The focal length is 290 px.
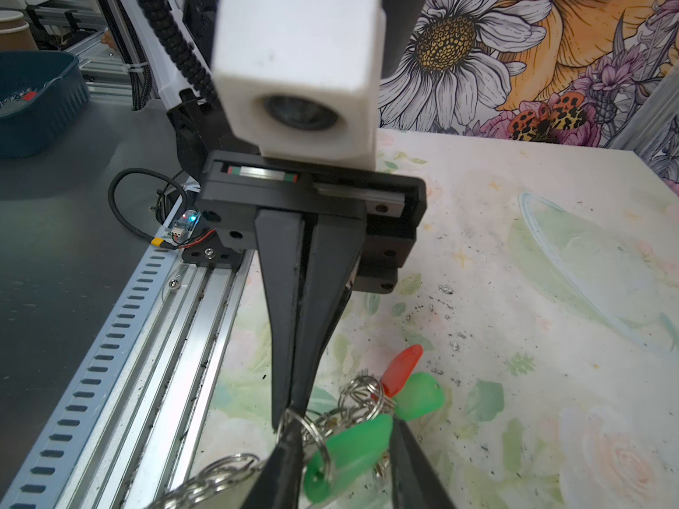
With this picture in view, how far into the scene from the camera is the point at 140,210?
42.0 cm

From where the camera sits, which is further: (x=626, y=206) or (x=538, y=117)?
(x=538, y=117)

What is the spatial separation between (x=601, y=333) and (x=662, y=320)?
9.3cm

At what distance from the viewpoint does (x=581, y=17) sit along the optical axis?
0.509m

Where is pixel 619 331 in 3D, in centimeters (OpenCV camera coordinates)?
(33.0, 8.5, 33.6)

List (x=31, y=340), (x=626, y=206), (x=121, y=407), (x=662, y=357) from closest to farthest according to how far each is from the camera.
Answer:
(x=121, y=407)
(x=31, y=340)
(x=662, y=357)
(x=626, y=206)

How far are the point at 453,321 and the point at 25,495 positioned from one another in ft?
1.315

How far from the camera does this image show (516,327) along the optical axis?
33.2cm

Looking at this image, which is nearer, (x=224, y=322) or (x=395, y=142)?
(x=224, y=322)

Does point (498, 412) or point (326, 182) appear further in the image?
point (498, 412)

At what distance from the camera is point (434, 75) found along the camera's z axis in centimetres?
58.0

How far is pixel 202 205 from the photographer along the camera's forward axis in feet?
0.411

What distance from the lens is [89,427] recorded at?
0.252 m

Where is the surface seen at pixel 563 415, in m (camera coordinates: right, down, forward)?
(0.218, 0.146, 0.275)

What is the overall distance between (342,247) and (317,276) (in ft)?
0.049

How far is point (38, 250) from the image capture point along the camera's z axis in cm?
36.6

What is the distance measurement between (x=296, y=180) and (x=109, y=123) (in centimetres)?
60.9

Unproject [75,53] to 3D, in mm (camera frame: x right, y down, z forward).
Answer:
(-609, -436, 719)

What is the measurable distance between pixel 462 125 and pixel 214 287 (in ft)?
1.926

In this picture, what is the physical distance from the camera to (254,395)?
273 mm

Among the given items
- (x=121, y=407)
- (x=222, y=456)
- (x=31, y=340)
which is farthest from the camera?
(x=31, y=340)

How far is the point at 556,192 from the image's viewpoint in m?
0.501

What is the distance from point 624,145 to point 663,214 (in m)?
0.241
